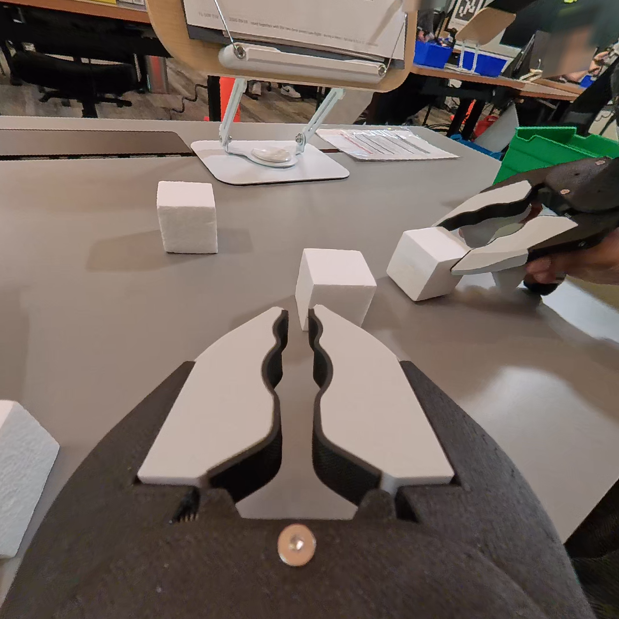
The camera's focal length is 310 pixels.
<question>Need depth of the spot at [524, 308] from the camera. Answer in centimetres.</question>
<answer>33.6 centimeters</answer>
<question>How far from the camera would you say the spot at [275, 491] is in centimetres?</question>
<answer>16.4 centimeters</answer>
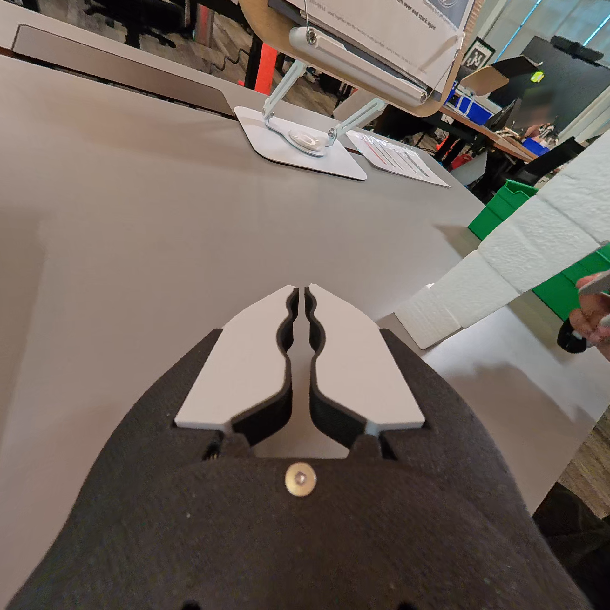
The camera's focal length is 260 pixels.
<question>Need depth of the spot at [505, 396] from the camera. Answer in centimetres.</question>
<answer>26.9 centimeters</answer>
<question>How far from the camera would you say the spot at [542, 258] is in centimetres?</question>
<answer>17.0 centimeters</answer>
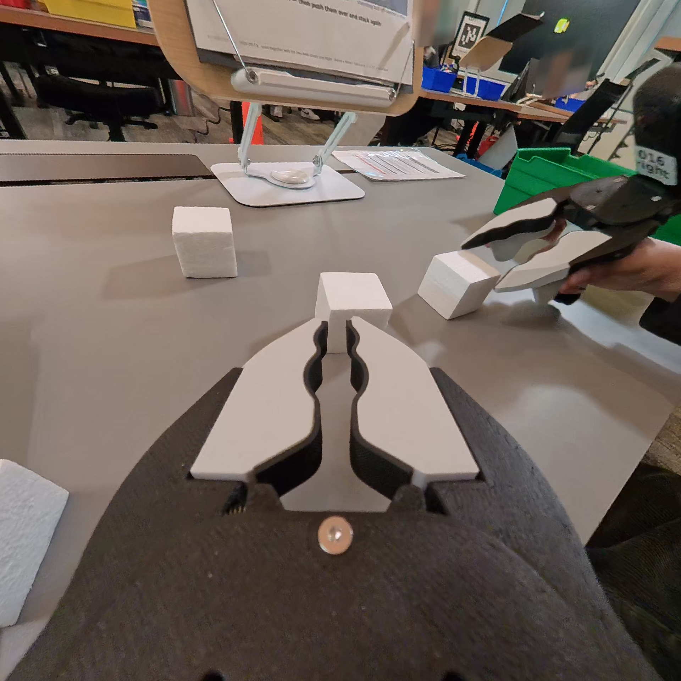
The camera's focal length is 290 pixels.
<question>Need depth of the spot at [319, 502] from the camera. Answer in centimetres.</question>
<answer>16.4 centimeters</answer>
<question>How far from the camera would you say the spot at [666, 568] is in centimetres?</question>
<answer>19.8 centimeters</answer>
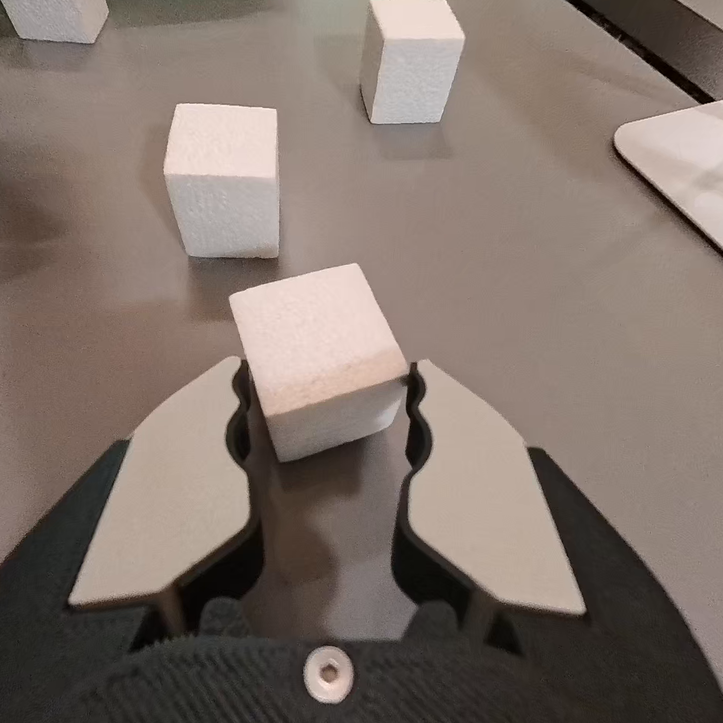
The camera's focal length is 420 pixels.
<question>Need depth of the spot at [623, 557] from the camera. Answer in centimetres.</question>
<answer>7.1 centimeters</answer>
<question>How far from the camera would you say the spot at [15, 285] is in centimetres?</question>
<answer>19.2 centimeters</answer>
